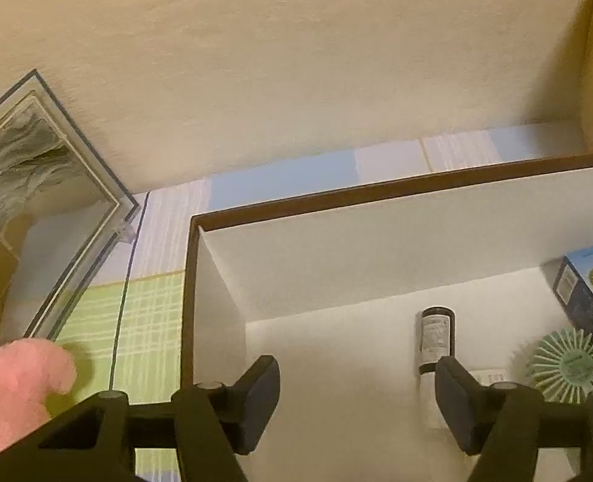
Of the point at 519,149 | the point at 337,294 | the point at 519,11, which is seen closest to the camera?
the point at 337,294

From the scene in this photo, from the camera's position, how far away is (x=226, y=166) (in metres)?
0.461

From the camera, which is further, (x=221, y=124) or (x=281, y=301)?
(x=221, y=124)

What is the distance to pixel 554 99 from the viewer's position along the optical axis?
430 millimetres

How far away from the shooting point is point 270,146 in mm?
450

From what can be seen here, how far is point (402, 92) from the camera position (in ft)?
1.374

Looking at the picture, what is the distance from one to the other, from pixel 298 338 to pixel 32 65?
33.9cm

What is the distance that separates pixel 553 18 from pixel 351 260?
323 mm

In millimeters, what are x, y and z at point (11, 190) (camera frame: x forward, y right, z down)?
(326, -239, -43)

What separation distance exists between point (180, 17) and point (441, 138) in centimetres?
28.6

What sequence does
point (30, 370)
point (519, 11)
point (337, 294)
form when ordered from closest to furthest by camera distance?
point (30, 370)
point (337, 294)
point (519, 11)

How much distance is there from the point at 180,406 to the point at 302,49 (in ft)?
1.158

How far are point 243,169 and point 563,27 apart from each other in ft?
1.188

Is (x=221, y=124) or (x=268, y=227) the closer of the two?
(x=268, y=227)

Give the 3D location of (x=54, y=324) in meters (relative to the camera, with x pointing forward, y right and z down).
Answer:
(0.353, -0.213, 0.069)

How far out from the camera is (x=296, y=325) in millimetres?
333

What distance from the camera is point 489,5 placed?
353 mm

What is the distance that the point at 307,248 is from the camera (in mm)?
283

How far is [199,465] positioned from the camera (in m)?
0.070

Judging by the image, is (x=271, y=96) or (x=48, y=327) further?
(x=271, y=96)

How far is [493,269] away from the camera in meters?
0.322

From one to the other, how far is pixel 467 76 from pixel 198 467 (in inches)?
17.18

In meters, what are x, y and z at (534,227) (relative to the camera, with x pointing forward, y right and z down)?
(0.290, 0.166, -0.010)
